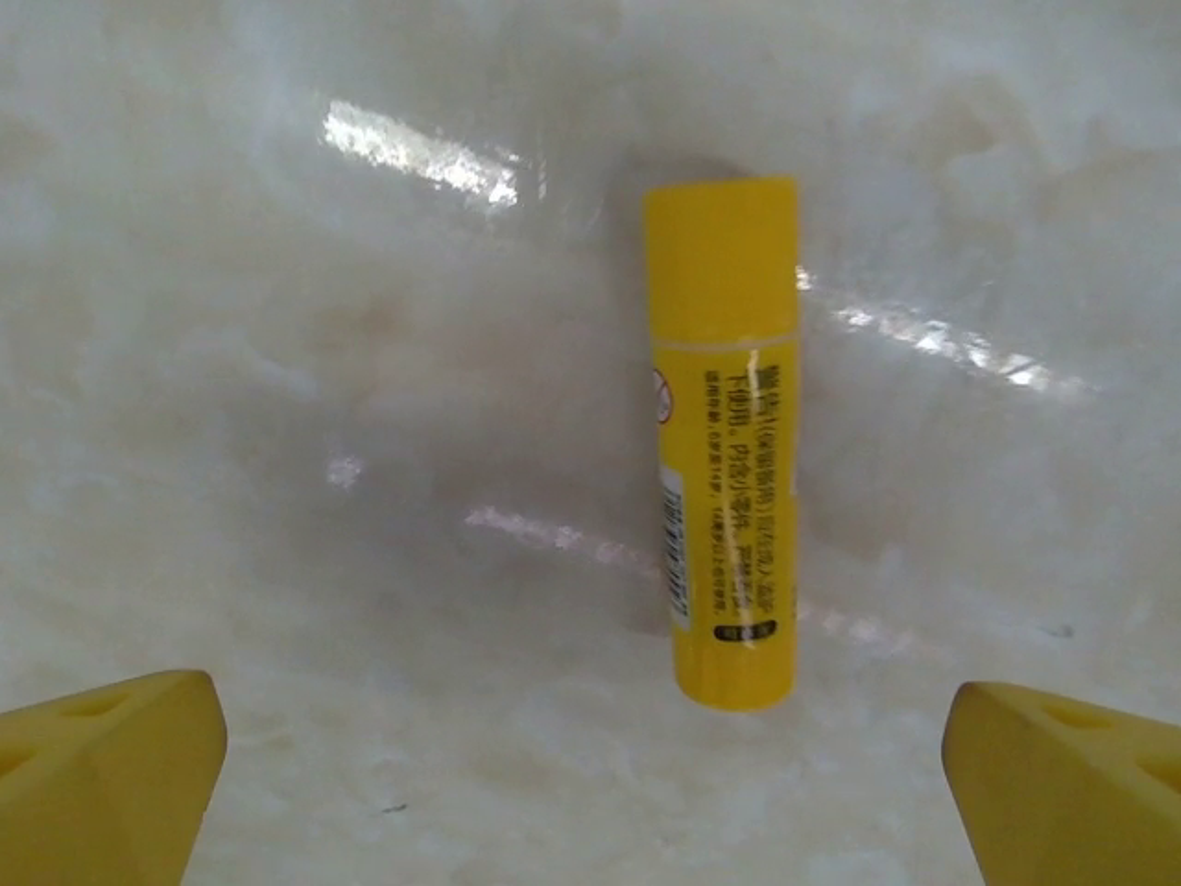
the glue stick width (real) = 2.4 centimeters.
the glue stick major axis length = 9.6 centimeters.
